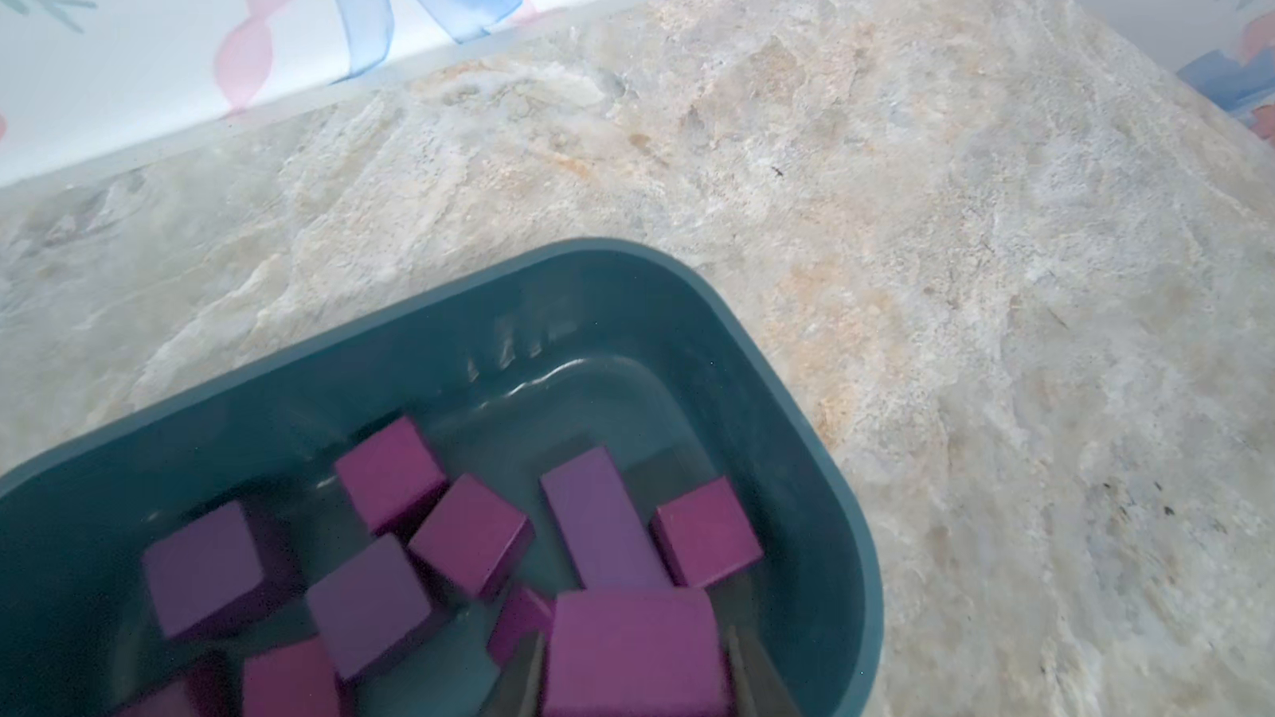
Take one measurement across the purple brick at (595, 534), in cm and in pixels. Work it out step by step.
True size ~ 2.7 cm
Endpoints: (567, 548), (637, 514)
Size in the image = sqrt((637 - 567)**2 + (548 - 514)**2) = 78 px
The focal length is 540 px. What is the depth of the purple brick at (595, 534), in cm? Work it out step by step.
Depth = focal length * true size / size in the image = 540 * 2.7 / 78 = 18.7 cm
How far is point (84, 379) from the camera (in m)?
0.225
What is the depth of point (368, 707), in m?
0.182
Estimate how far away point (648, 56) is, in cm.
33.7
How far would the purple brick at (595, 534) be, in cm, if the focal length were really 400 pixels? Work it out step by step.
Depth = focal length * true size / size in the image = 400 * 2.7 / 78 = 13.8 cm
